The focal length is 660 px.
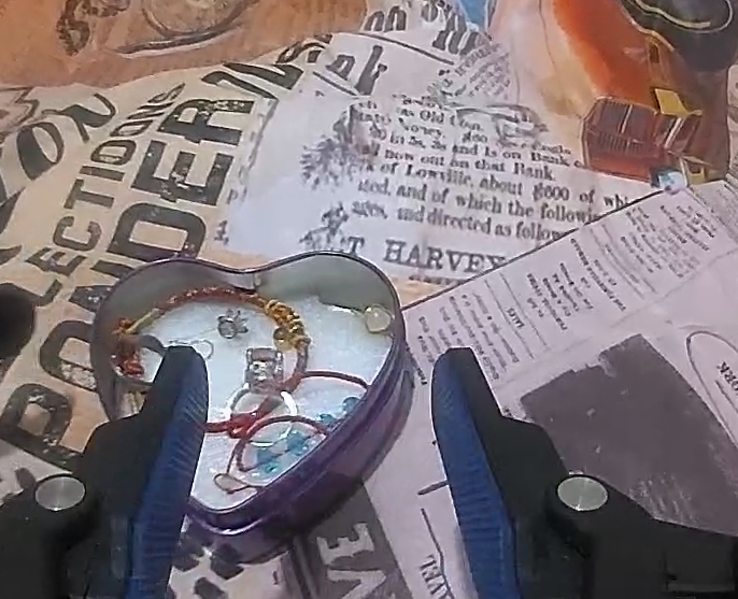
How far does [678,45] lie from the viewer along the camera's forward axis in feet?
1.64

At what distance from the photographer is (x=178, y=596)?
0.18 meters

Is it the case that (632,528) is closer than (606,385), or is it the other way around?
(632,528)

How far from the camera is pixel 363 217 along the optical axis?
26.8 centimetres

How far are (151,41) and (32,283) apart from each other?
331 mm

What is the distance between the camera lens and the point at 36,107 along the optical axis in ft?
1.47

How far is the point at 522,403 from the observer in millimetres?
216

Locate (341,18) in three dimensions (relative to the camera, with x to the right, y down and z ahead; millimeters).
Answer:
(-17, -197, 439)

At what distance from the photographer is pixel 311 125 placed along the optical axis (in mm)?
294

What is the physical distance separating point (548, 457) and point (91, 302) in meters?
0.20

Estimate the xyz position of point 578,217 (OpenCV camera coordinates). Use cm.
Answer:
(8.7, -3.2, 26.6)

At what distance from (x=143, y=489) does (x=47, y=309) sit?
0.602ft

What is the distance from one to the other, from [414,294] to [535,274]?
0.05m

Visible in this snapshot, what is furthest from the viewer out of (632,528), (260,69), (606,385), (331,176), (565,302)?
(260,69)

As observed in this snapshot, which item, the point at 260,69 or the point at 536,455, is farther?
the point at 260,69

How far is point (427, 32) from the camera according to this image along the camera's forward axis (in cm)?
41.1

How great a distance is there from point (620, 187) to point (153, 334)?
0.20 metres

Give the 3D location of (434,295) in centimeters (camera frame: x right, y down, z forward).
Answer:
(2.4, -0.1, 25.0)

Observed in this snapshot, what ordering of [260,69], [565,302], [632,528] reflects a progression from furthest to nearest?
1. [260,69]
2. [565,302]
3. [632,528]

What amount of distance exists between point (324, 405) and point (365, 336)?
2.8 centimetres

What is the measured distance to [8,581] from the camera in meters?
0.06

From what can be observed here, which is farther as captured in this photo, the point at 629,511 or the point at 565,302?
the point at 565,302

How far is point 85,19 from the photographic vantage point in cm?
50.7
